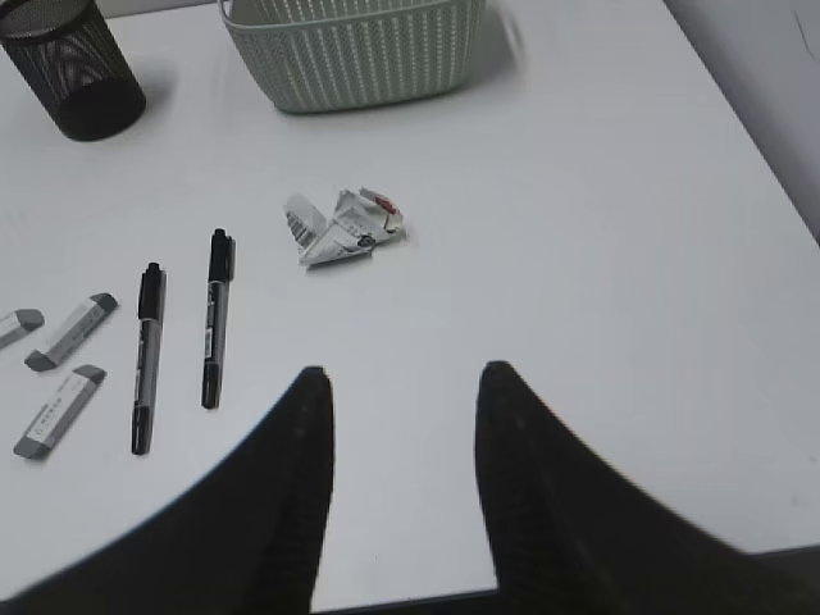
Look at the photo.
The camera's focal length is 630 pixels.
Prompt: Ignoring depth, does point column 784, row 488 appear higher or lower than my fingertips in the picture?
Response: lower

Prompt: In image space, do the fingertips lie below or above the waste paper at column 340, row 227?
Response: below

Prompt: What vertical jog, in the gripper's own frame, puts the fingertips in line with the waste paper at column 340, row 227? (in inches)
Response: down: 2.8 inches

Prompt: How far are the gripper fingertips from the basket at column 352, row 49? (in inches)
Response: about 15.9 inches

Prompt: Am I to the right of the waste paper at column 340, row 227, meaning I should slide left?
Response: yes

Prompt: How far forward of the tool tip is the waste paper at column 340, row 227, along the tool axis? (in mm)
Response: about 311 millimeters

